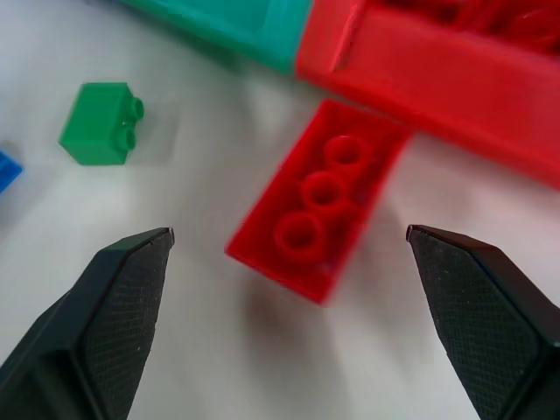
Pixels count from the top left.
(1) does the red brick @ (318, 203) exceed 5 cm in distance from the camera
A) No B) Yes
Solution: B
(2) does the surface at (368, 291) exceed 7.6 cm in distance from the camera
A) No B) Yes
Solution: B
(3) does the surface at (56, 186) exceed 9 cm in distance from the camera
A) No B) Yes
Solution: B
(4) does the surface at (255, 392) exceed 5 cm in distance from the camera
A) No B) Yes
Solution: B
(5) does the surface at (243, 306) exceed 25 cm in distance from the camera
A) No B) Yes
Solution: A
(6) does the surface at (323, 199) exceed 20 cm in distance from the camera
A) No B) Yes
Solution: A
